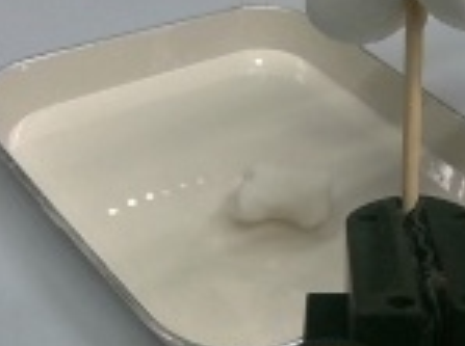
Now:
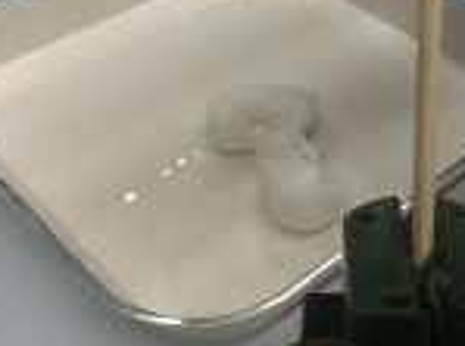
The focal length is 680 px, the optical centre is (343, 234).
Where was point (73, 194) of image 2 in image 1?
[109, 231]
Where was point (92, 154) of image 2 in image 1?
[126, 198]
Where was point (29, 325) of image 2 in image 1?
[70, 342]
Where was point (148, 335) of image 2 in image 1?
out of view
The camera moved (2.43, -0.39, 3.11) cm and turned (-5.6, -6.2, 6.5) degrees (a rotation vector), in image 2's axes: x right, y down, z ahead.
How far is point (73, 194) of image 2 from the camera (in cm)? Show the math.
Same point in image 1: (109, 231)
Lens distortion: small
With the camera's turn undone = (109, 231) rotated by (5.6, 6.2, -6.5) degrees = (185, 187)
Disparity in x = 185 - 73 = 112 px
Pixels from centre = 185 - 343 = -158 px
Depth = (focal length * move right - pixels from centre * move ahead) / disparity = (680 * 2.43 - (-158) * 3.11) / 112 = (1652.4 - (-491.38)) / 112 = 2143.78 / 112 = 19.1 cm
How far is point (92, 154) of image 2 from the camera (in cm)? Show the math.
Same point in image 1: (126, 198)
Lens distortion: small
With the camera's turn undone = (126, 198) rotated by (5.6, 6.2, -6.5) degrees = (197, 153)
Disparity in x = 197 - 92 = 105 px
Pixels from centre = 197 - 343 = -146 px
Depth = (focal length * move right - pixels from centre * move ahead) / disparity = (680 * 2.43 - (-146) * 3.11) / 105 = (1652.4 - (-454.06)) / 105 = 2106.46 / 105 = 20.1 cm
